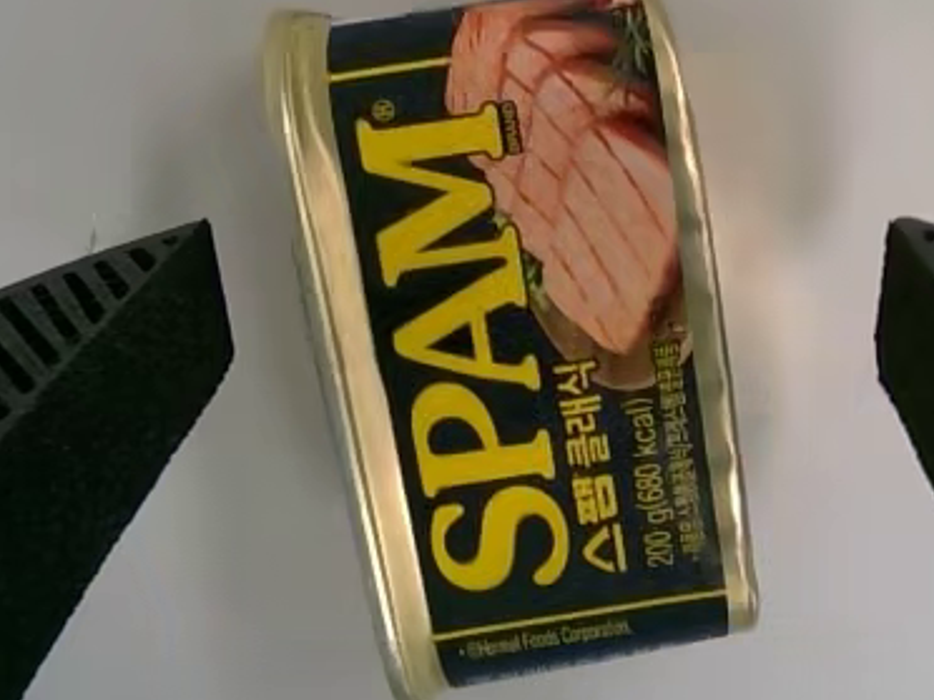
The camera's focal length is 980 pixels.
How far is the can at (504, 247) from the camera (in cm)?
13.0
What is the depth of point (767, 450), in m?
0.179
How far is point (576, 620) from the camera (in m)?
0.131
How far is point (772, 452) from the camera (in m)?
0.179
